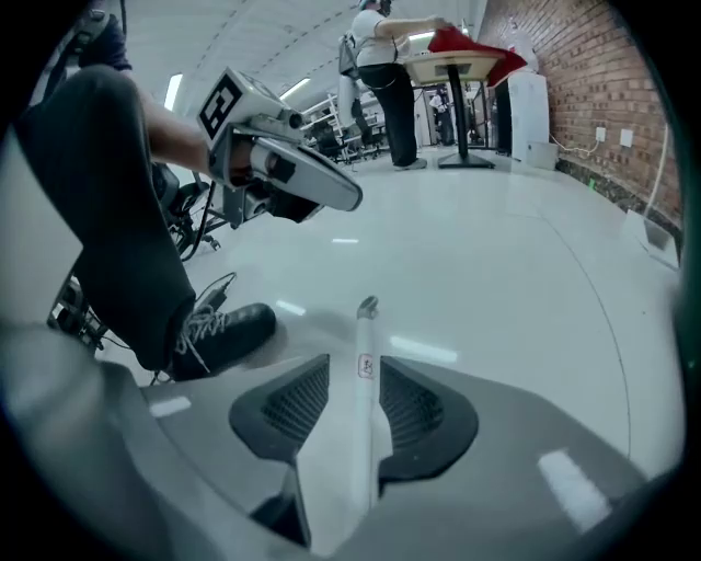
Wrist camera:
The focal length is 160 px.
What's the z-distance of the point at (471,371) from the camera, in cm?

15.3 cm.

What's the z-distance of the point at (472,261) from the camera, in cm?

28.2 cm.

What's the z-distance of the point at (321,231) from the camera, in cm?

53.4 cm.

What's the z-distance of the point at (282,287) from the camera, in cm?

36.0 cm.

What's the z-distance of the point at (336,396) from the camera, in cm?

17.3 cm.

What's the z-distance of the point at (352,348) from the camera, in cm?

21.8 cm.

